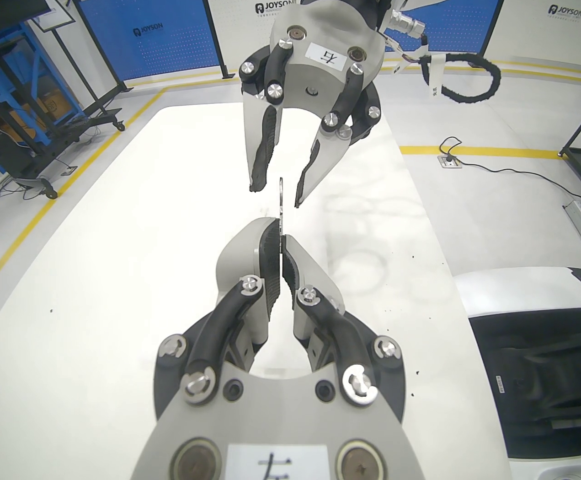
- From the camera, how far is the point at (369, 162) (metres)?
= 0.399
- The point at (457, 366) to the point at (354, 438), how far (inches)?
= 9.0
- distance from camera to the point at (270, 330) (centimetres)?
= 23.2
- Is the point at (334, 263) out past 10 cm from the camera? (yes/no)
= Yes
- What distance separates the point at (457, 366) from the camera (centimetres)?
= 20.8
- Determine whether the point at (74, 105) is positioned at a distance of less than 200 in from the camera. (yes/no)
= Yes
